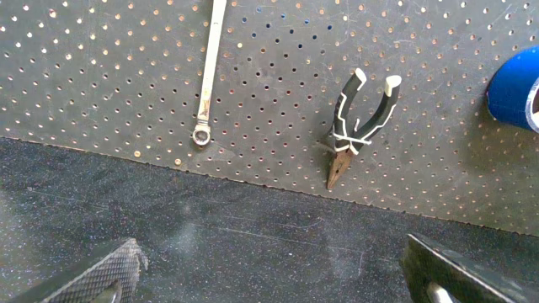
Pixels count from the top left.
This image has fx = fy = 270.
How far would the fingers have to move in a straight line to touch the wrench seen at (209, 71) (centimeters)?
About 25.1cm.
What's the camera depth reading for the pliers seen at (341, 145) (centimeters)?
About 31.3cm.
Sideways move to line up with the pliers seen at (341, 145), please. Report lengths in centimeters.
7.5cm right.
